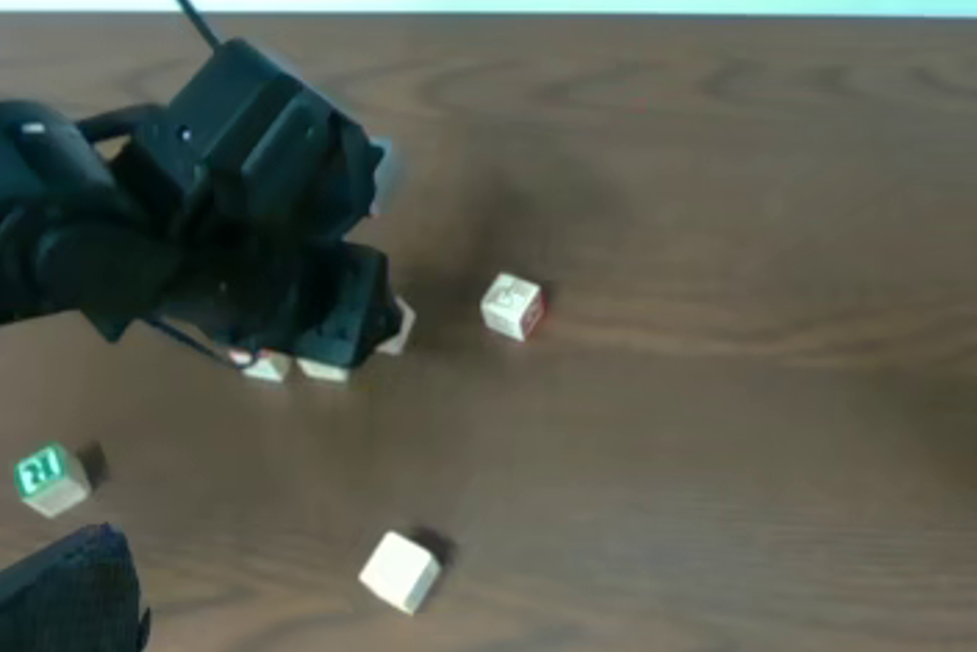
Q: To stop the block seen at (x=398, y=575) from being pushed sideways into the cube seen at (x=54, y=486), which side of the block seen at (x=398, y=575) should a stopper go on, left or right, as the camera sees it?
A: left
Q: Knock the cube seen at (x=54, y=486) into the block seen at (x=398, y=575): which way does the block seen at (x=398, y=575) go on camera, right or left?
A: right
